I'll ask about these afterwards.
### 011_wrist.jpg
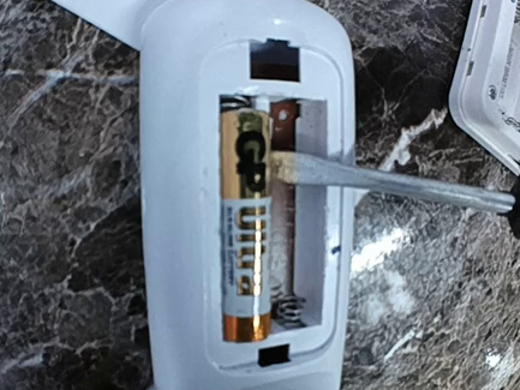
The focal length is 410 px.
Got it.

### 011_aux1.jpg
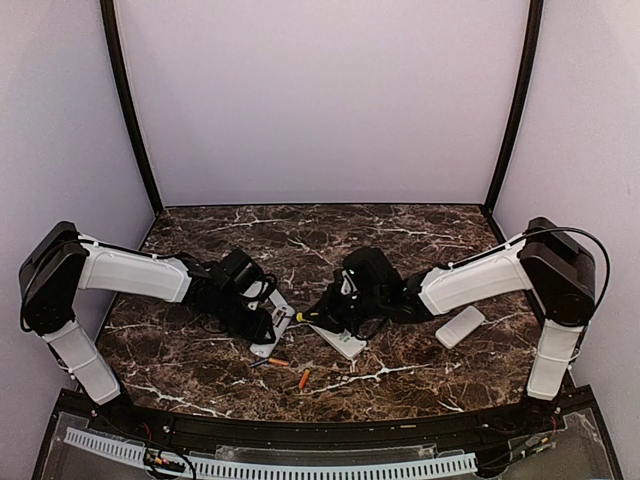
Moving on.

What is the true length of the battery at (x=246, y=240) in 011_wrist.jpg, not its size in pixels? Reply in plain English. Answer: It comes to about 42 millimeters.
